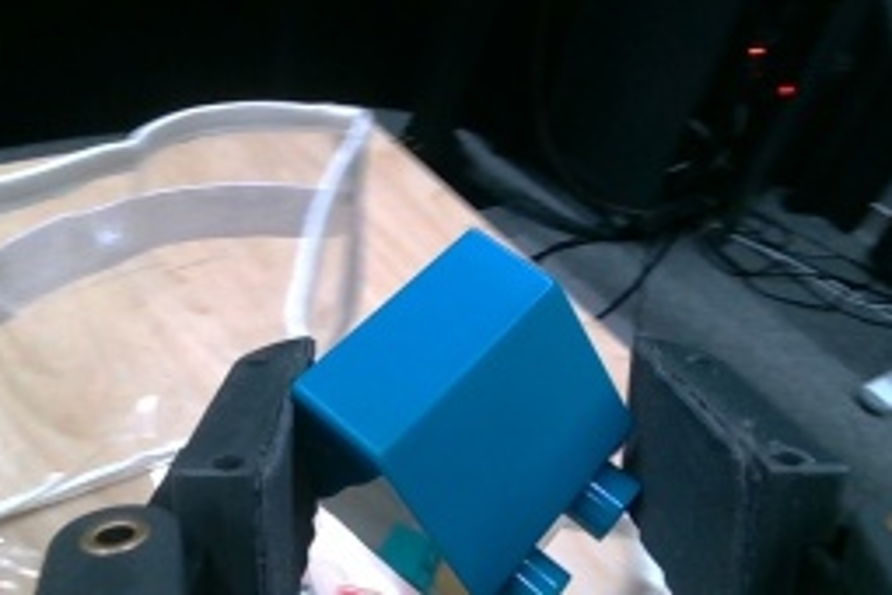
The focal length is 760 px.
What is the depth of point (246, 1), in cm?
151.0
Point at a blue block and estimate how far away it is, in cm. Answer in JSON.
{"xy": [456, 400], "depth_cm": 7.2}
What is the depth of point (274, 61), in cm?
162.4
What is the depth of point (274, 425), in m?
0.073
